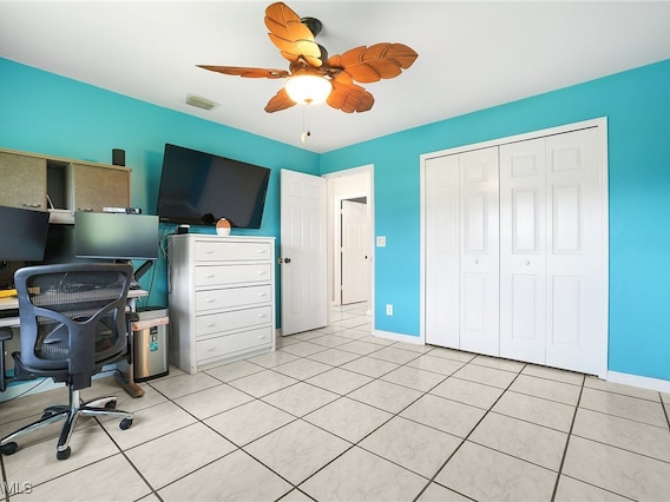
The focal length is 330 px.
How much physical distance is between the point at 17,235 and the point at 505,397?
12.0 ft

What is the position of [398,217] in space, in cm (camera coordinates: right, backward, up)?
(78, -416, 42)

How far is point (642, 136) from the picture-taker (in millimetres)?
2696

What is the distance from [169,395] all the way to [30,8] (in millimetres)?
2692

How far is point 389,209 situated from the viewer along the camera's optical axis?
424 cm

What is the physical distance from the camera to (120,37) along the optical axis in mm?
2243

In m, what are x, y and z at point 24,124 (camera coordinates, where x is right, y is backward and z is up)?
(-2.40, -2.52, 0.98)

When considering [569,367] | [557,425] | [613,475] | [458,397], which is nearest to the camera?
[613,475]

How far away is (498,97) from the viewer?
3228 millimetres

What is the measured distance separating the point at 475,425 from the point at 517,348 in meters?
1.52

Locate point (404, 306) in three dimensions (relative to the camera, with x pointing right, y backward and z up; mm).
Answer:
(845, -4106, -687)

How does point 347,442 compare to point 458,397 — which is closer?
point 347,442

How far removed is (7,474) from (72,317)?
30.4 inches

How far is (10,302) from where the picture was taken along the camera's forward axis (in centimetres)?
202

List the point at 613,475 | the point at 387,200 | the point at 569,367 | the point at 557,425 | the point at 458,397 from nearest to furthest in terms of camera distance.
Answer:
the point at 613,475, the point at 557,425, the point at 458,397, the point at 569,367, the point at 387,200

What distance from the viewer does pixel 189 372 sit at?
9.80ft

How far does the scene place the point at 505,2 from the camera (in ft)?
6.56

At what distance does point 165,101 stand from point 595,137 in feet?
12.8

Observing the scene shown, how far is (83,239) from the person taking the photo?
2477 millimetres

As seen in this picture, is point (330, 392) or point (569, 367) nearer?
point (330, 392)

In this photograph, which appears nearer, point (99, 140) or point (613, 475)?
point (613, 475)

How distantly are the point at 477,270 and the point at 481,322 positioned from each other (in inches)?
21.5

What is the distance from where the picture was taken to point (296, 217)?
14.6 feet
